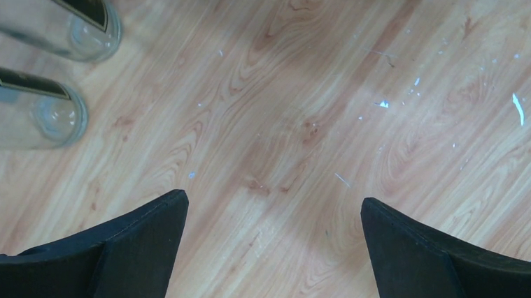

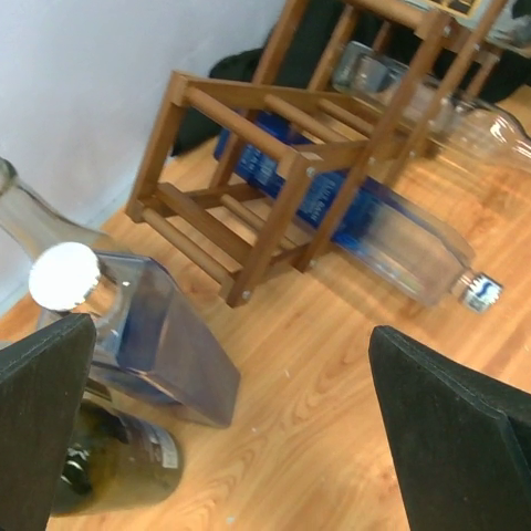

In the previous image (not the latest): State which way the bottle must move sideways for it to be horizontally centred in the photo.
right
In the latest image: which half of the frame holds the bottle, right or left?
left
